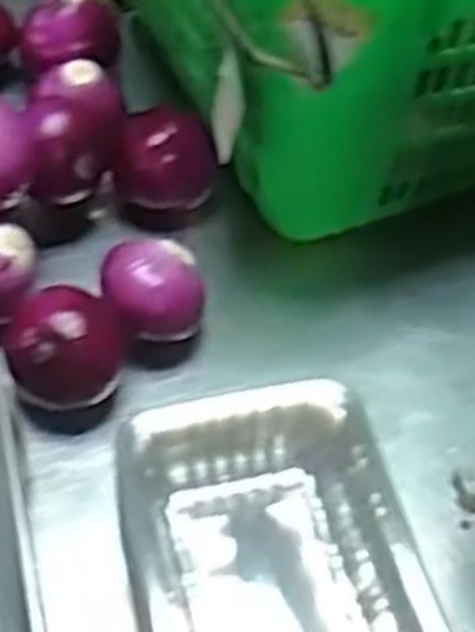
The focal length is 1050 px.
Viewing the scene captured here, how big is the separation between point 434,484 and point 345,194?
213 millimetres

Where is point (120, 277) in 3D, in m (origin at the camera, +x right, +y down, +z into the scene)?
(-0.078, -0.026, 0.697)

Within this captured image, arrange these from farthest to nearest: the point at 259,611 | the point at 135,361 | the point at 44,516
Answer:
1. the point at 135,361
2. the point at 44,516
3. the point at 259,611

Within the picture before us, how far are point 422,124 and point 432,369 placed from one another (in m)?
0.170

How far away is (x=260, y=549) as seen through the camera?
1.793 feet

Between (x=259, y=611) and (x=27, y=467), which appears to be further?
(x=27, y=467)

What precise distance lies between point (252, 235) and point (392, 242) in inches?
4.17

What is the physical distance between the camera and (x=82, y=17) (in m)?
0.841

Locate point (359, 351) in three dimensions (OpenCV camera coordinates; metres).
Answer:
(0.086, 0.025, 0.762)

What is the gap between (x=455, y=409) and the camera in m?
0.722

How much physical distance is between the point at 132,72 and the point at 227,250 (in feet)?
0.760

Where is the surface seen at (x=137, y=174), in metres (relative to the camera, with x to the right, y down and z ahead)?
(-0.074, -0.105, 0.769)

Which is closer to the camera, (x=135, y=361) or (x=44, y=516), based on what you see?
(x=44, y=516)

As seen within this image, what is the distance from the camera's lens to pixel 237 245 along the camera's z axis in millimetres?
812

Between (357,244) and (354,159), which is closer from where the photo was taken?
(354,159)

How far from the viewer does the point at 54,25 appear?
0.854 m

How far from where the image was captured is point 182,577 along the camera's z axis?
530mm

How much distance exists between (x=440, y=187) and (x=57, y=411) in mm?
322

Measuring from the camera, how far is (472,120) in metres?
0.734

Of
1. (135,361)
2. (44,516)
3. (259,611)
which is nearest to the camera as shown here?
(259,611)

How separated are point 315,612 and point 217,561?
0.180ft

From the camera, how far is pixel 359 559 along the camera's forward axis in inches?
21.15

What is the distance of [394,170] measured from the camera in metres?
0.753
